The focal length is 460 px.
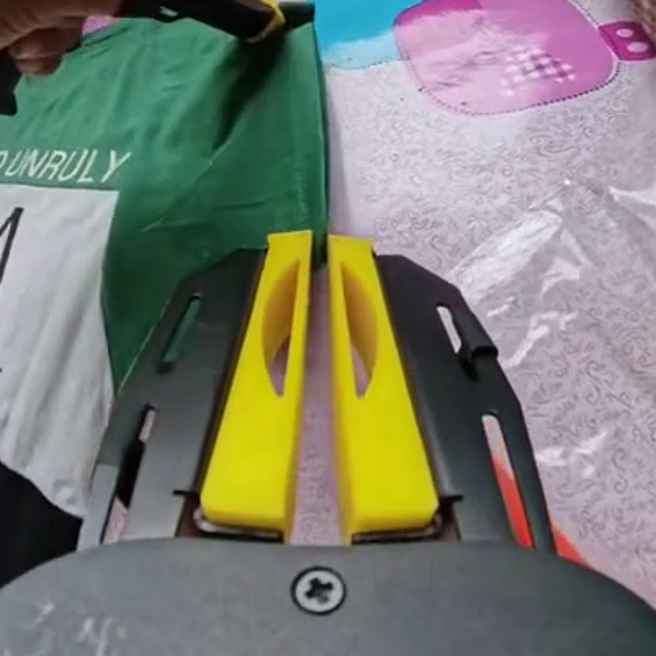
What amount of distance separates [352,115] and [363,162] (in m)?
0.044

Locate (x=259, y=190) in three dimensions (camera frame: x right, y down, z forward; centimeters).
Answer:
(-4.3, -8.4, 27.5)

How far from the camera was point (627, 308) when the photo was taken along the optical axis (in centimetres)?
20.7

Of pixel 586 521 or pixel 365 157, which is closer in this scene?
pixel 586 521

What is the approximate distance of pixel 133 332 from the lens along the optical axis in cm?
26.7

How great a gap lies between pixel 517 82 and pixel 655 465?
246 mm

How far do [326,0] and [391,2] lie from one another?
63mm

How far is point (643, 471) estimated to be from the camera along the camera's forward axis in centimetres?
18.4

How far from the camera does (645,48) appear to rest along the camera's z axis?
24.8 cm

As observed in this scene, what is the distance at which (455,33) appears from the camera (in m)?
0.294

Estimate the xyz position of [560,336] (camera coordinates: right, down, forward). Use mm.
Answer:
(114, 7, 214)

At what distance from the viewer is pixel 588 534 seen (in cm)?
18.3

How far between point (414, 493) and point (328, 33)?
1.209 feet

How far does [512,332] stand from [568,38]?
0.232 meters

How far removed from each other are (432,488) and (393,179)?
0.229 m

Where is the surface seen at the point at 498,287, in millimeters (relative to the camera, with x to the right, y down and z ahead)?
(88, -19, 229)

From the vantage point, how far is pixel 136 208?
30.5 centimetres

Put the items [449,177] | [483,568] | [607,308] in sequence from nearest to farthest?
[483,568] < [607,308] < [449,177]

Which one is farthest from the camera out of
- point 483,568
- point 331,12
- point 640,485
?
point 331,12

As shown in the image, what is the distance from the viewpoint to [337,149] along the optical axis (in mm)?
283

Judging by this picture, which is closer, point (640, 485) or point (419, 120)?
point (640, 485)

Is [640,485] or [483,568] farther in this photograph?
[640,485]

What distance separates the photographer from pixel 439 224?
0.249m
